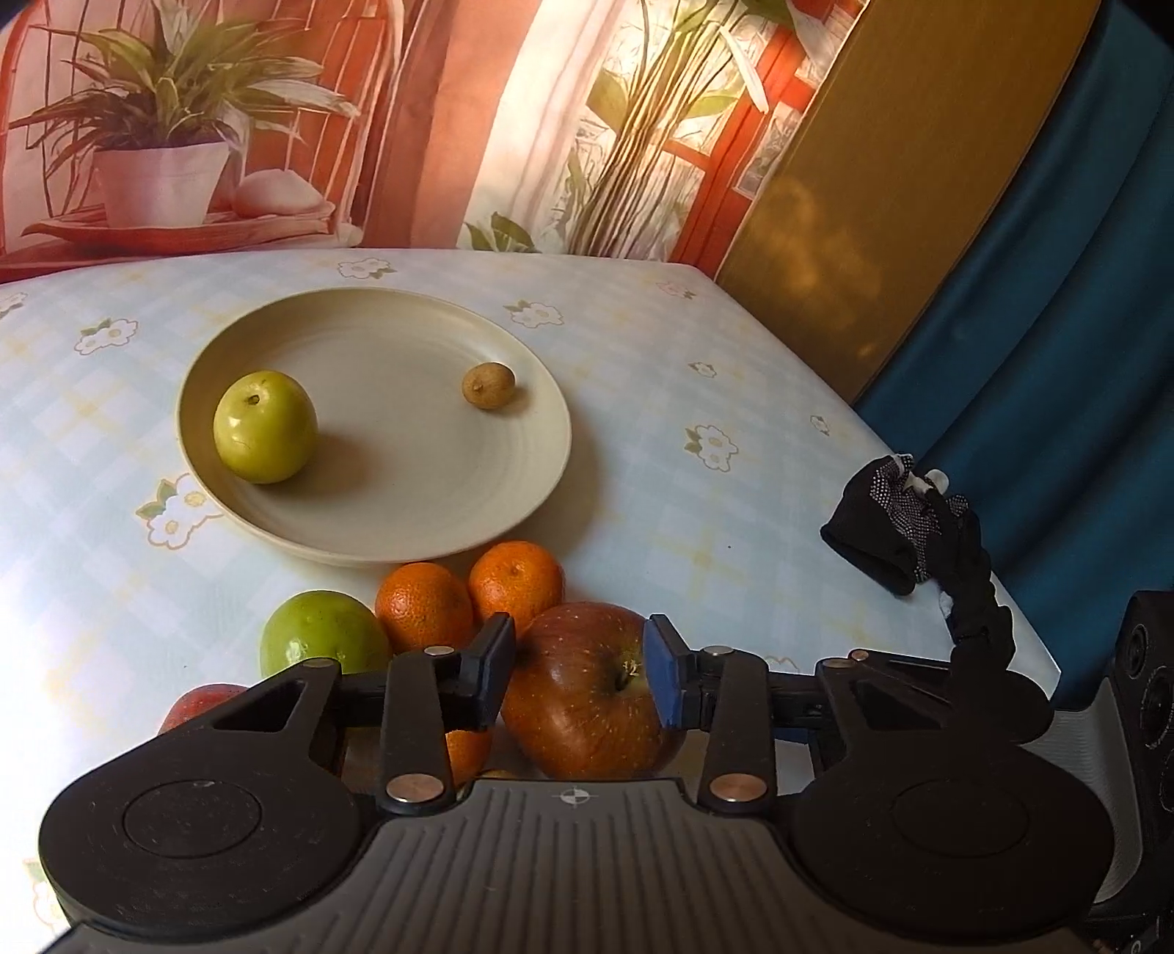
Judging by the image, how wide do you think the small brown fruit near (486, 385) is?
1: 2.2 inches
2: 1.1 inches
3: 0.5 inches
2
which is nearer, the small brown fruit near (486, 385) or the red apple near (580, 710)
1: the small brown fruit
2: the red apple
2
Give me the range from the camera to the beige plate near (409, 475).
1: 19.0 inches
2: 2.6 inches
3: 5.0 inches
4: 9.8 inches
4
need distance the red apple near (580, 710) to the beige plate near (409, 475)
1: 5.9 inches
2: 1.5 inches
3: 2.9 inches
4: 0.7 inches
1
